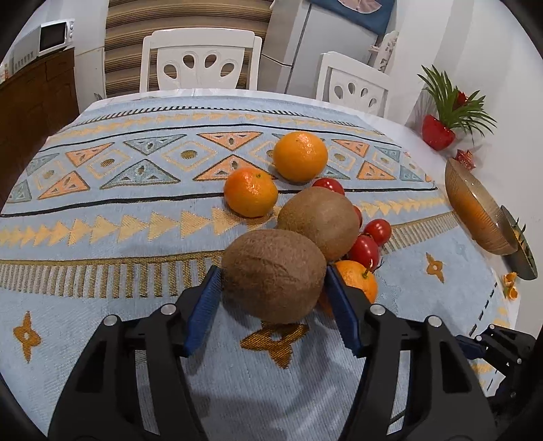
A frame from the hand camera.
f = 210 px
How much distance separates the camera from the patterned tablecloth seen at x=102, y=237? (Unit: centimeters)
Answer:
about 12.6 cm
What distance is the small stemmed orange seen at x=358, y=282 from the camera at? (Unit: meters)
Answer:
about 0.116 m
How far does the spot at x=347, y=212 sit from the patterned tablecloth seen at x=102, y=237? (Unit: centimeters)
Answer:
about 18.8 cm
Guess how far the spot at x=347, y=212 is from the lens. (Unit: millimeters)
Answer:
about 140 mm
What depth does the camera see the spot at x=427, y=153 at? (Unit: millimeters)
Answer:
about 531 mm
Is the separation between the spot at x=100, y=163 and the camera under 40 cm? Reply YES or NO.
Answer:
YES
